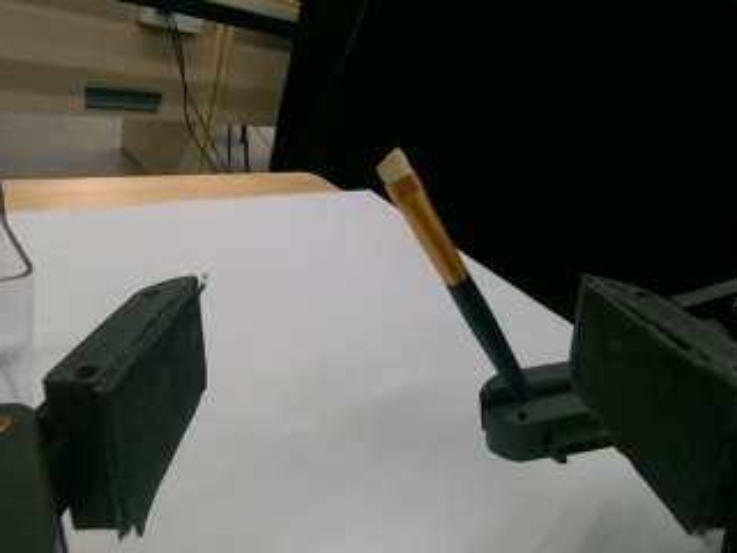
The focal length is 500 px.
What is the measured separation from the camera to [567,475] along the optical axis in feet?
1.021

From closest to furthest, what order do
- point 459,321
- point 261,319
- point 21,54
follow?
point 261,319
point 459,321
point 21,54

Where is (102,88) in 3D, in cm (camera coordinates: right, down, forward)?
(-72.3, -51.0, 130.6)

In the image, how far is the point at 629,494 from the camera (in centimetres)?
31.5

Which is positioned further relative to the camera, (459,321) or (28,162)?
(28,162)

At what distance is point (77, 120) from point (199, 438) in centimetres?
223.3

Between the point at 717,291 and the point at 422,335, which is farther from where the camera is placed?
the point at 422,335

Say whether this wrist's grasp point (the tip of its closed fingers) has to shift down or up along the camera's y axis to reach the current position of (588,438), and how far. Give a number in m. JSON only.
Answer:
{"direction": "down", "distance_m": 0.048}

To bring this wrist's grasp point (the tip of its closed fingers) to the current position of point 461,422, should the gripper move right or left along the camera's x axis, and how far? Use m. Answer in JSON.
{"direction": "right", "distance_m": 0.056}

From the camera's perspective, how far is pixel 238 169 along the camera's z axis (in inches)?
73.93

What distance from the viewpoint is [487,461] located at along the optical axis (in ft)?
0.982

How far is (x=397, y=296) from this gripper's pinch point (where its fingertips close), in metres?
0.322

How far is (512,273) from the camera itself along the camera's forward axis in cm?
131.1

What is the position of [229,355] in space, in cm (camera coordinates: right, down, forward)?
(-8.6, 4.9, 30.2)

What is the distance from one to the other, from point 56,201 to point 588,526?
1.519 feet

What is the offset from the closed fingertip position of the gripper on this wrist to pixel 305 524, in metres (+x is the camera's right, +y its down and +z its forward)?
(-0.031, 0.106, 0.113)

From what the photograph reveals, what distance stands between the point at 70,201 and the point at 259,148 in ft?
5.516

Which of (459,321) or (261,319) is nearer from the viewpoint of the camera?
(261,319)

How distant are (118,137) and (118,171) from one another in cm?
35.4

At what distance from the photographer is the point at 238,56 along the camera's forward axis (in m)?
1.545

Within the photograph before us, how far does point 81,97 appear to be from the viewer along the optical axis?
1.284m

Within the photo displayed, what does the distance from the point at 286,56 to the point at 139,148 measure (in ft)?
2.259

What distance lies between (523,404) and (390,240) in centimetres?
36.4

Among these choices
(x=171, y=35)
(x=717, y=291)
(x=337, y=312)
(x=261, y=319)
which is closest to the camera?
(x=717, y=291)

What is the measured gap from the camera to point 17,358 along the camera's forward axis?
7.64 inches

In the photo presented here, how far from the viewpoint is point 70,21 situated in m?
1.160

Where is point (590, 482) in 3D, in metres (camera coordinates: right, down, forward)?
(0.135, 0.126, 0.312)
